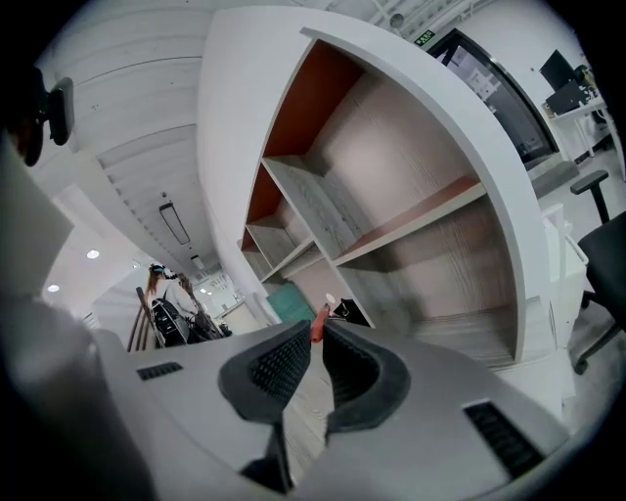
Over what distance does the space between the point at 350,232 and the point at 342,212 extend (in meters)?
0.05

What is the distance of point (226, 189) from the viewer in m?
0.93

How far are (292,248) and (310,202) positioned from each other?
316 millimetres

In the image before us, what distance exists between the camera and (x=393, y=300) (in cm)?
33.2

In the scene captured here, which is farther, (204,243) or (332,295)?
(204,243)

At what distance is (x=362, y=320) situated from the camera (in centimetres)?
39.0

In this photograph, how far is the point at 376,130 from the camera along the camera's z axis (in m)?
0.22

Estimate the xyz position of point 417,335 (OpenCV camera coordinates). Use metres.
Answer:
(0.246, 0.210, 0.294)

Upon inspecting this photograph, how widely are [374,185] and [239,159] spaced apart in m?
0.69

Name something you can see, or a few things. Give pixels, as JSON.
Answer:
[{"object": "person", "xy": [172, 299]}]

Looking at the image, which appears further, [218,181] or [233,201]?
[218,181]

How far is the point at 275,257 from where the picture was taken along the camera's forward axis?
542 mm

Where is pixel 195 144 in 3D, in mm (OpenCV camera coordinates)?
(-1459, -1262, 1249)

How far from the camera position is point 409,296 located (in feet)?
1.09

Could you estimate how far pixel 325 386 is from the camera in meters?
0.31

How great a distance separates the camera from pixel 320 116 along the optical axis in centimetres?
25.2

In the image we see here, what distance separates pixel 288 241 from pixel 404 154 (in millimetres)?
487

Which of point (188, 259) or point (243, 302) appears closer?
point (243, 302)
